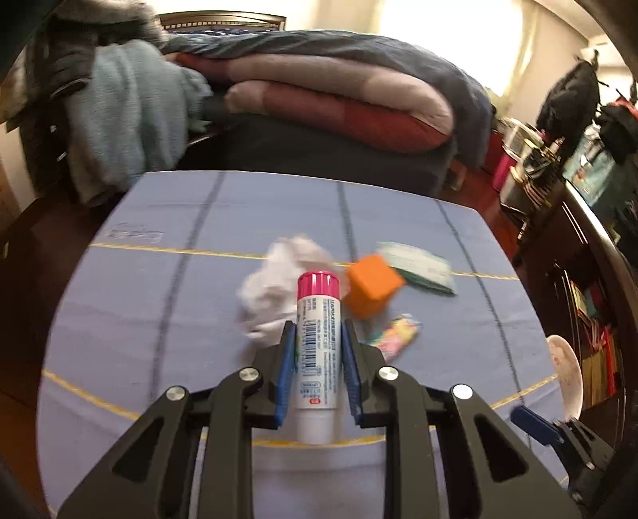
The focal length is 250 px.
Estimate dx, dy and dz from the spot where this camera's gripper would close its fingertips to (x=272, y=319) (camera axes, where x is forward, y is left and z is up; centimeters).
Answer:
(2.6, 3.1, -0.1)

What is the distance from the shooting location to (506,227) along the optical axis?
1429 mm

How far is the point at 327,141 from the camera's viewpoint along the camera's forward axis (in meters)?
0.481

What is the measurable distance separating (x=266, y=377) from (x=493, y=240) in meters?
0.404

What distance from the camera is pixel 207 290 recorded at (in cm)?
19.5

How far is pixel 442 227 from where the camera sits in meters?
0.315

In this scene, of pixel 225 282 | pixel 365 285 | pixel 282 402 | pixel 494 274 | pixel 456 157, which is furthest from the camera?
pixel 456 157

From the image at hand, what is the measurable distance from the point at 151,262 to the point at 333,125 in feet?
1.380

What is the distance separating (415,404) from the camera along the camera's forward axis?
62 millimetres

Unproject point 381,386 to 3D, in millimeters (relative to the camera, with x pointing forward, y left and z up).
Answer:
(75, -21, -41)

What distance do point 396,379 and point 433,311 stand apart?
16.8 centimetres

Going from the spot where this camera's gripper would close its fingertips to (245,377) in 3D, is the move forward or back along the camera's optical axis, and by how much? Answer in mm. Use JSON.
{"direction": "back", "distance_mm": 55}

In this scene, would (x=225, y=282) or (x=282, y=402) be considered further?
(x=225, y=282)

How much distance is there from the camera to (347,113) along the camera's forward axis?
1.380ft

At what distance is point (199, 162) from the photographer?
579 mm

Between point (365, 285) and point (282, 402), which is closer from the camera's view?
point (282, 402)

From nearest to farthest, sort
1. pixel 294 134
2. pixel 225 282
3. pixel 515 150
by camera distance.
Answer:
pixel 225 282, pixel 294 134, pixel 515 150

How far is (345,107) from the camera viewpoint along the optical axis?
420 millimetres

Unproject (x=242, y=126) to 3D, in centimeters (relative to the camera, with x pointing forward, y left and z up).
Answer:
(56.3, 20.8, 37.4)

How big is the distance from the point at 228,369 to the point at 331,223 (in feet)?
0.619

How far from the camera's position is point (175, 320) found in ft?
0.563

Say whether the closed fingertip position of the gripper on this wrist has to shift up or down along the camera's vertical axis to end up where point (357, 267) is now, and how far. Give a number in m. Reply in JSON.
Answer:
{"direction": "up", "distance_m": 0.033}

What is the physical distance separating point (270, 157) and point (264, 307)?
0.523 metres

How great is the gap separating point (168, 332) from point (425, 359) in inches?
8.43

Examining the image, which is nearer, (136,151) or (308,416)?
(308,416)

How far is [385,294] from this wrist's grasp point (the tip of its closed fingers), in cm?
7.3

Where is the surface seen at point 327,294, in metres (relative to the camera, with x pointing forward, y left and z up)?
(0.122, -0.004, -0.014)
